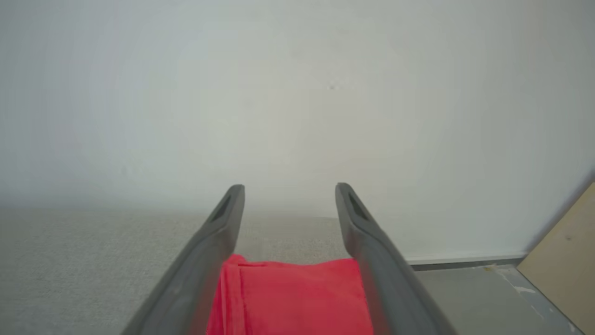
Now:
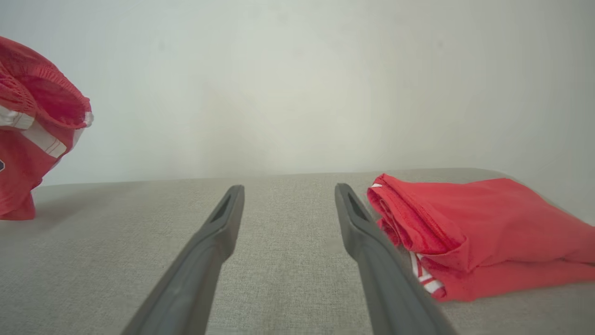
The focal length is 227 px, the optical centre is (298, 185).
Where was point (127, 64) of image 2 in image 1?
out of view
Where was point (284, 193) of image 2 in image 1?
[113, 267]
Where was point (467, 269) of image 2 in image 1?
out of view
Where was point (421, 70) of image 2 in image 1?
[315, 113]
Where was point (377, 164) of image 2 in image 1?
[269, 202]
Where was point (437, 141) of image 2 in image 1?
[329, 184]
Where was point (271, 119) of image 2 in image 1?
[138, 141]
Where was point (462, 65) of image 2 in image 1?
[356, 115]
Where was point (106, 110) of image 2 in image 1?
out of view
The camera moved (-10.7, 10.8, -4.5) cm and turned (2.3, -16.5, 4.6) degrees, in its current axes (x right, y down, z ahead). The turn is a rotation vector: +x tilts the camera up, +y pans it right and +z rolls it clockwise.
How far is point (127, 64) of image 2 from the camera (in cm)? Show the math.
Match in image 1: out of view, so can't triangulate
Depth ≈ 48.8 cm
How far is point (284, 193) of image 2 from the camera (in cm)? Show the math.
Match in image 1: (113, 267)
Lens distortion: small
Without the rotation = (113, 267) rotated by (-2.3, 16.5, -4.6) degrees = (207, 274)
Disparity in y = 274 − 193 = 81 px
Pixels from centre = 274 − 185 = 89 px
Depth = (focal length × move down − pixels from centre × move ahead) ÷ disparity = (227 × 10.8 − 89 × (-4.5)) ÷ 81 = (2451.6 − (-400.5)) ÷ 81 = 2852.1 ÷ 81 = 35.2 cm
